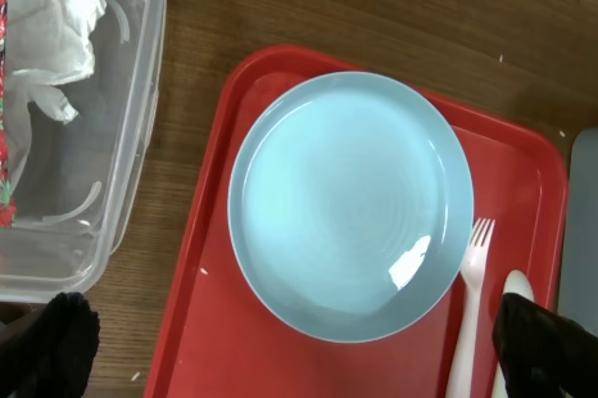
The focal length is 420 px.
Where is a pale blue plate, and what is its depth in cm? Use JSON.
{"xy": [350, 181], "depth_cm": 30.4}
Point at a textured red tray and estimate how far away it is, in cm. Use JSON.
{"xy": [231, 353], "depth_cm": 27.6}
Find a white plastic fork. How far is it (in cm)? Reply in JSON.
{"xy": [472, 267], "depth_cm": 32.7}
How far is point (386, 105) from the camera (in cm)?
30.8
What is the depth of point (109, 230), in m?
0.256
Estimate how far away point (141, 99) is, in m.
0.265
